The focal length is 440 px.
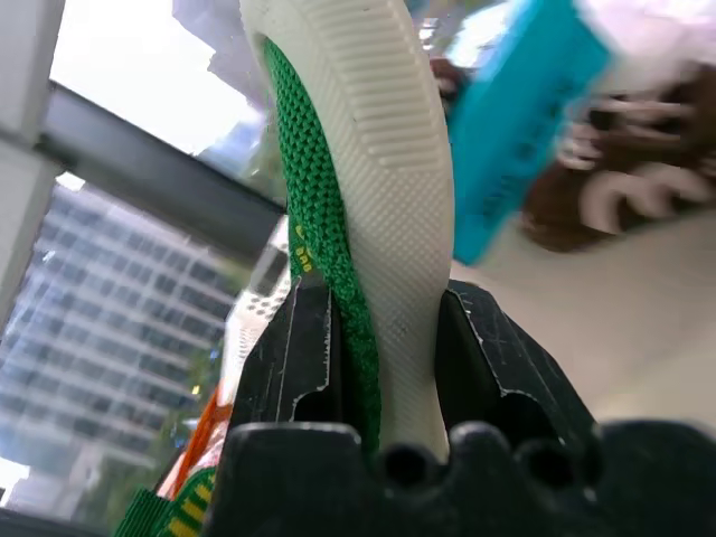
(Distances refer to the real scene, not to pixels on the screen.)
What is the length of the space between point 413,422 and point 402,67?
0.067 metres

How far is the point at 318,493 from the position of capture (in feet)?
0.169

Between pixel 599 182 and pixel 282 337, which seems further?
pixel 599 182

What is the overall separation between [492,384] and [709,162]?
0.608ft

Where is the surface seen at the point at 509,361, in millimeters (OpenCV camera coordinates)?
(23, 14, 65)

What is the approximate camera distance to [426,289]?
79 mm

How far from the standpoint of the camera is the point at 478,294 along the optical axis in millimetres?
81

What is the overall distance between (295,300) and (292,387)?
0.019 meters

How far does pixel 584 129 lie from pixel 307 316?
230 mm

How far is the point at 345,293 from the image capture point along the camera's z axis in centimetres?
7.7

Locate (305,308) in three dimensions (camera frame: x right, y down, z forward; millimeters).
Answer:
(-8, 7, 74)

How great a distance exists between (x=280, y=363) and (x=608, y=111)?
0.782ft

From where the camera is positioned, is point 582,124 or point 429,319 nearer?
point 429,319

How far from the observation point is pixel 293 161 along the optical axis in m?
0.081

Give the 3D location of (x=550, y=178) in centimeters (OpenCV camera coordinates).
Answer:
(11.5, -5.2, 25.3)

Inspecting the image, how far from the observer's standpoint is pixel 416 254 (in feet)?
0.251

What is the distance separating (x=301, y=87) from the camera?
77 millimetres

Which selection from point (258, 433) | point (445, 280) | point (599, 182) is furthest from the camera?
point (599, 182)

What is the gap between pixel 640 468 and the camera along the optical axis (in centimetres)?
5.2

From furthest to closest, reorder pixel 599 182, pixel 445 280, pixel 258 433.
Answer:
pixel 599 182
pixel 445 280
pixel 258 433

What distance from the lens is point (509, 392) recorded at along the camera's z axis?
0.202 feet
